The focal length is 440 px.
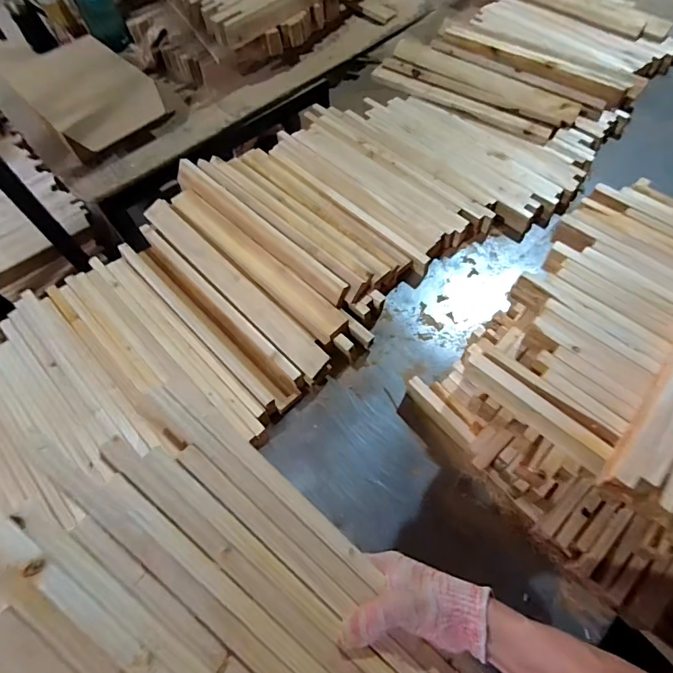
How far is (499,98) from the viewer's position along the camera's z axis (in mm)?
1036

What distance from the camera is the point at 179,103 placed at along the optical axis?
46.83 inches

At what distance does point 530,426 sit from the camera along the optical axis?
0.545m

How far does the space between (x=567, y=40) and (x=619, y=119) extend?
0.350m

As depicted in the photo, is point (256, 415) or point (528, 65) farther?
point (528, 65)

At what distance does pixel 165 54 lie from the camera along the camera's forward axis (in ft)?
3.983

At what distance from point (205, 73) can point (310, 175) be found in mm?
494

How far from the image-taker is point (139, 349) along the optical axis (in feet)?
2.689

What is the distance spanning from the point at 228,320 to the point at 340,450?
31.7 centimetres

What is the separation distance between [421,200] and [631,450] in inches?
25.68

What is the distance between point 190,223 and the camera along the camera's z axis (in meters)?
0.927

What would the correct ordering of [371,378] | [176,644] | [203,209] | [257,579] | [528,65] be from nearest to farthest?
[176,644]
[257,579]
[371,378]
[203,209]
[528,65]

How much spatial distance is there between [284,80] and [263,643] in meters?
1.253

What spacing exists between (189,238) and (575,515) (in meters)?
0.826

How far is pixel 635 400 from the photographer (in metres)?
0.500

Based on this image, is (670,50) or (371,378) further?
(670,50)

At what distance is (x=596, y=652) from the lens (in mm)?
378

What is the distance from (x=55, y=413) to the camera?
769 millimetres

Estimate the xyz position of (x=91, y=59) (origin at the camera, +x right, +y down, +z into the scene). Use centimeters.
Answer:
(-62.8, -71.6, 112.4)

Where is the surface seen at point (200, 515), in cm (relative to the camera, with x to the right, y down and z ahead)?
(-12.5, 16.4, 42.9)

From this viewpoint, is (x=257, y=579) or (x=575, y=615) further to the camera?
(x=575, y=615)

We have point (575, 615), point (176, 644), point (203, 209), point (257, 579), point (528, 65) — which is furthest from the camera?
point (528, 65)

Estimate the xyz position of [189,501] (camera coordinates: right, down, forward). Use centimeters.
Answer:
(-13.6, 15.2, 43.1)
